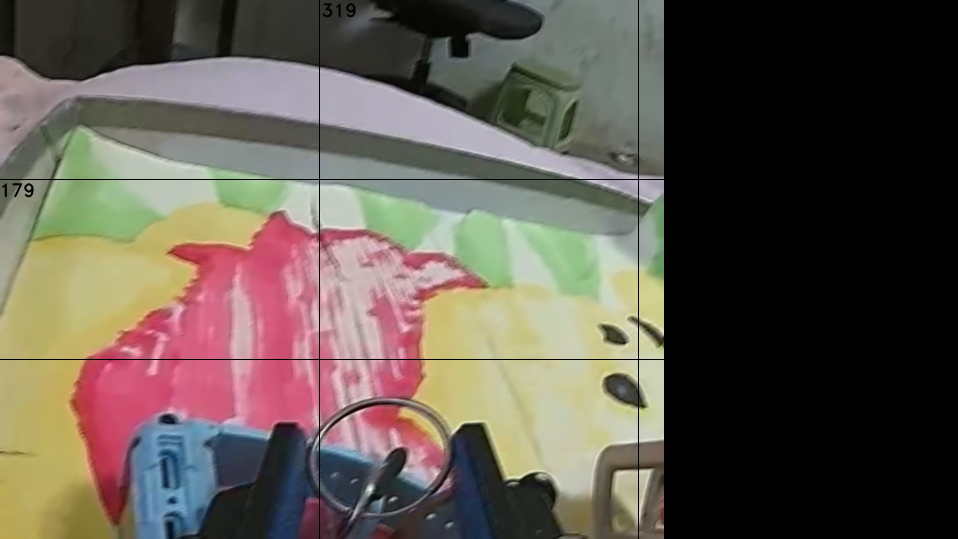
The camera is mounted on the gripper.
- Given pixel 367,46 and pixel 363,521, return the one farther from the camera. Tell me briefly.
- My answer is pixel 367,46.
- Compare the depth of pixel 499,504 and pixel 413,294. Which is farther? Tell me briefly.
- My answer is pixel 413,294.
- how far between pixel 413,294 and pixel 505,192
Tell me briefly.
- Best guess: 11.6 cm.
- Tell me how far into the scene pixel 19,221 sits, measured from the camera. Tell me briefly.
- 20.2 cm from the camera.
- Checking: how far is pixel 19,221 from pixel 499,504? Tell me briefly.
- That's roughly 19.4 cm.
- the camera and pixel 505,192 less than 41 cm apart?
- Yes
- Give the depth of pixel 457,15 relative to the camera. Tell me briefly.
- Roughly 146.5 cm.
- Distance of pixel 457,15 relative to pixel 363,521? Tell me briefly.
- About 156.8 cm apart.
